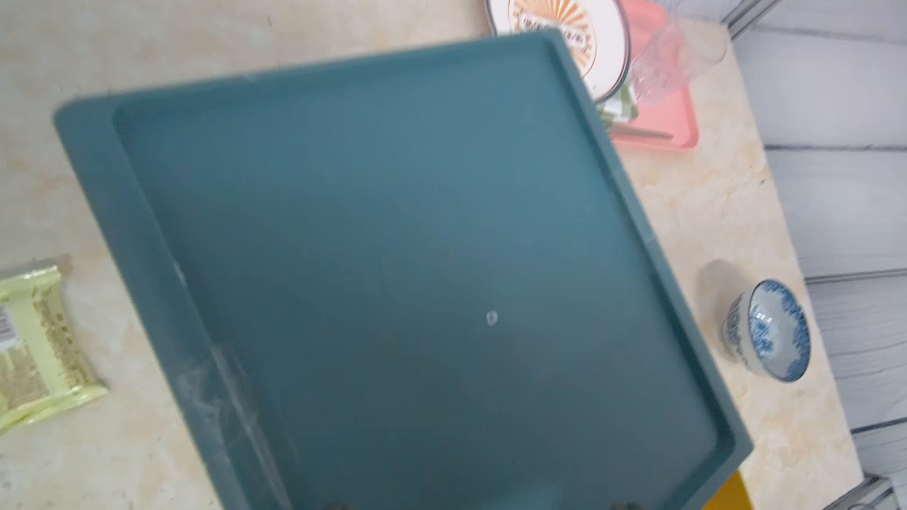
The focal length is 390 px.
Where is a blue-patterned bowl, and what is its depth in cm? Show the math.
Position in the image: (765, 328)
Opposite edges: (738, 297), (806, 368)
Apparent size = sqrt((806 - 738)^2 + (368 - 297)^2) = 98 px
Physical size: about 12.4 cm
Distance from the camera = focal length * physical size / apparent size = 390 * 12.4 / 98 = 49.3 cm
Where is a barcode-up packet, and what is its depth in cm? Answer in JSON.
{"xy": [40, 377], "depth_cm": 24.5}
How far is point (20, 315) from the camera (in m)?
0.244
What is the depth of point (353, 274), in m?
0.124
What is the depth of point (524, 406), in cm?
14.0
